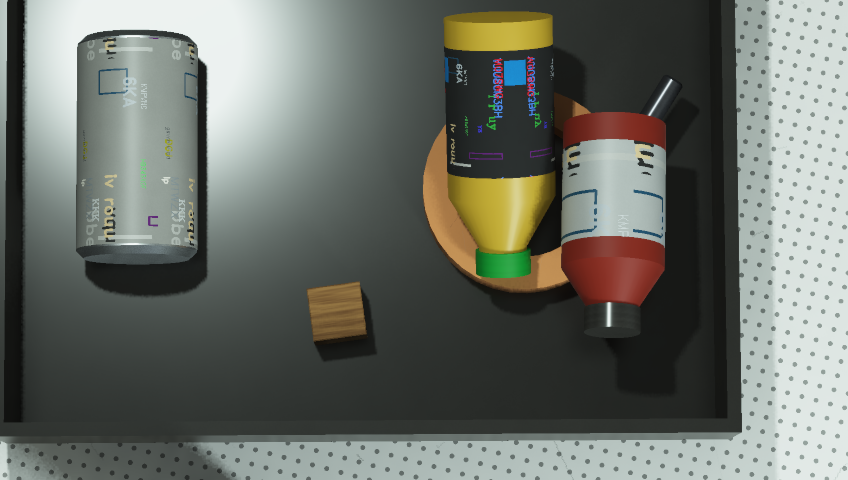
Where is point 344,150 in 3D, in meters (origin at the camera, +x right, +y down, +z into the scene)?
(-0.044, -0.050, 1.838)

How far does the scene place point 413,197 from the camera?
183.5 centimetres

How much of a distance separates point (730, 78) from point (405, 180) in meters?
0.195

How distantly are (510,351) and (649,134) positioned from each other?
15.7cm

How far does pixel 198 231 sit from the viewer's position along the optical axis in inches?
72.15

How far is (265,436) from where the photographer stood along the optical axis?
176.3 cm

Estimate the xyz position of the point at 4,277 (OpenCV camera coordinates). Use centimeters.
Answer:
(-22.4, 2.0, 175.7)

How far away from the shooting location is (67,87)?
72.50 inches

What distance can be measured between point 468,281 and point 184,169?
0.172 m

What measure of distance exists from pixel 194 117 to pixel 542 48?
0.197m

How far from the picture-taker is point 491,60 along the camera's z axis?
1.743 meters

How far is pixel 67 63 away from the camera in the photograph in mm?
1843

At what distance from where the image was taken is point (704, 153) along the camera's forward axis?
1838 mm

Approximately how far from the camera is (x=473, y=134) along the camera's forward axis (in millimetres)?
1753
